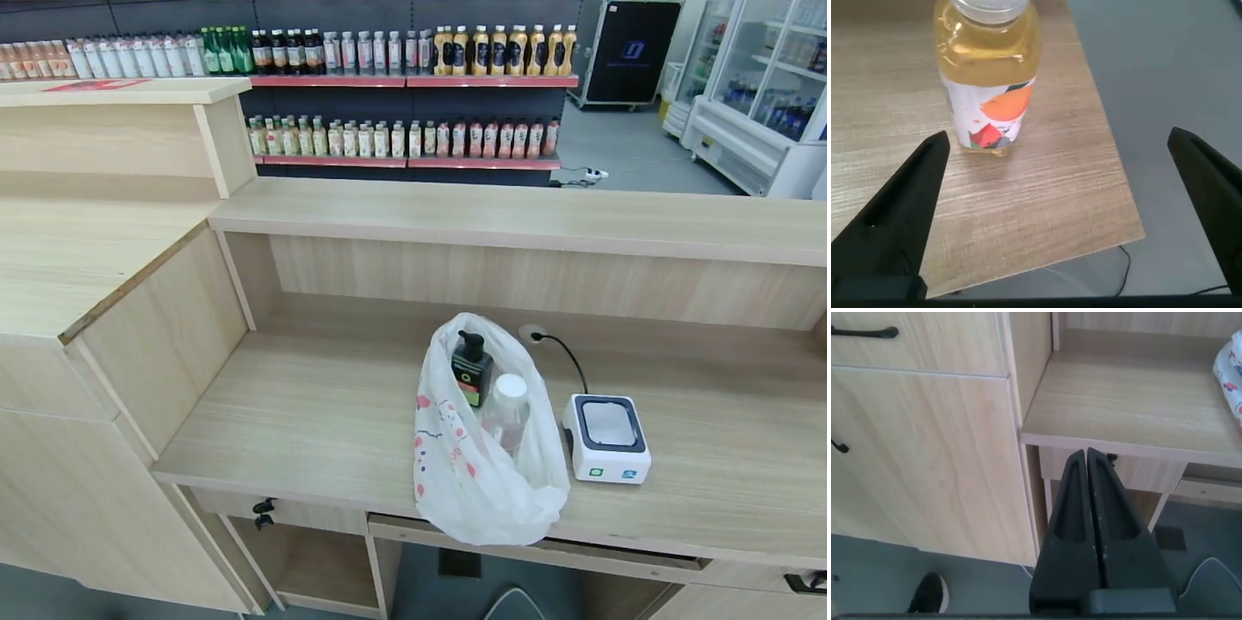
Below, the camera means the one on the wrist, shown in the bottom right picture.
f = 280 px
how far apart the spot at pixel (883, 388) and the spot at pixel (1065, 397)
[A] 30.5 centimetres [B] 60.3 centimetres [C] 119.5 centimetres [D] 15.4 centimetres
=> [A] 30.5 centimetres
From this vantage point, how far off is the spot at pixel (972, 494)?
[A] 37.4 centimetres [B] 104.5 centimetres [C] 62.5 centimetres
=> [C] 62.5 centimetres
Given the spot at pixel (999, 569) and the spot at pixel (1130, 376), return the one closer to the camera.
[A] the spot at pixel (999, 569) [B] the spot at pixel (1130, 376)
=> [B] the spot at pixel (1130, 376)
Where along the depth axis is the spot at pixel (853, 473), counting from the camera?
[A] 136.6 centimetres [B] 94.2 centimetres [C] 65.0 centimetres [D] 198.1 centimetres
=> [C] 65.0 centimetres
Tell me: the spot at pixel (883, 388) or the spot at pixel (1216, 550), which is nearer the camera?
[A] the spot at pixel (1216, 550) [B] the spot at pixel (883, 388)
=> [B] the spot at pixel (883, 388)
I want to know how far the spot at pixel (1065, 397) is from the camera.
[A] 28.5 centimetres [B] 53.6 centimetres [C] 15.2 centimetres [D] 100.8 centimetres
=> [B] 53.6 centimetres
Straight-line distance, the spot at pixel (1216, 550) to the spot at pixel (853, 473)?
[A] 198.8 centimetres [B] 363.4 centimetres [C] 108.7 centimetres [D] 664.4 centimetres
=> [C] 108.7 centimetres
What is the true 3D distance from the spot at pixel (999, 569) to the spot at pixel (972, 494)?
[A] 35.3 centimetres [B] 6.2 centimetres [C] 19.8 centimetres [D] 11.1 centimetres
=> [A] 35.3 centimetres
